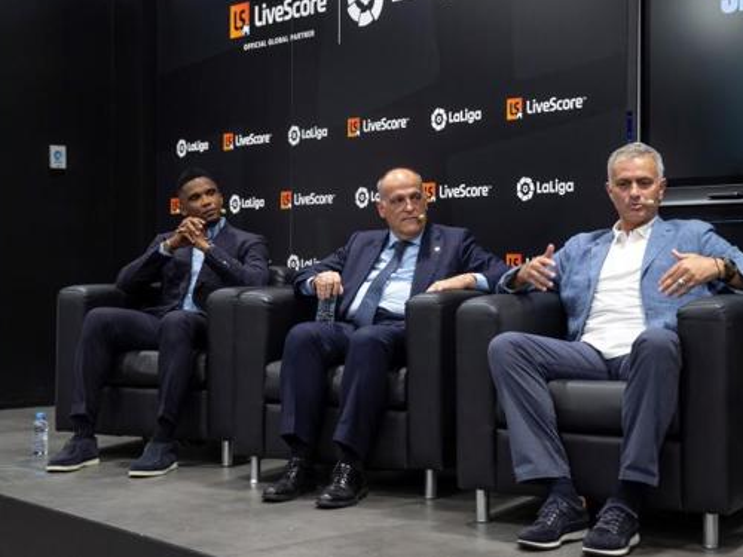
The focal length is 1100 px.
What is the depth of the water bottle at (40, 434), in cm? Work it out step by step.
Opposite edges: (41, 411), (41, 457)
Actual size ≈ 19.6 cm
Size in the image = 457 − 411 = 46 px
Depth = focal length × actual size ÷ size in the image = 1100 × 19.6 ÷ 46 = 468.7 cm
